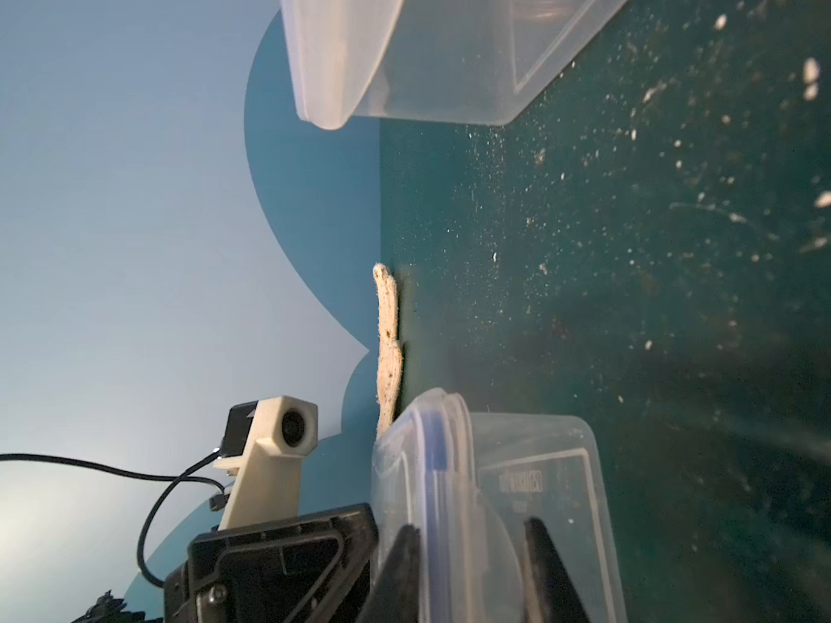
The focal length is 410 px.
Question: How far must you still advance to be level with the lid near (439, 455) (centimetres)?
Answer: 1.1 centimeters

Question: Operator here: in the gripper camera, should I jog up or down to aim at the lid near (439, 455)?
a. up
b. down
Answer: a

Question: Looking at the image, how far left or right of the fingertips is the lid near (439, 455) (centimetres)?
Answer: 0.5 centimeters to the left

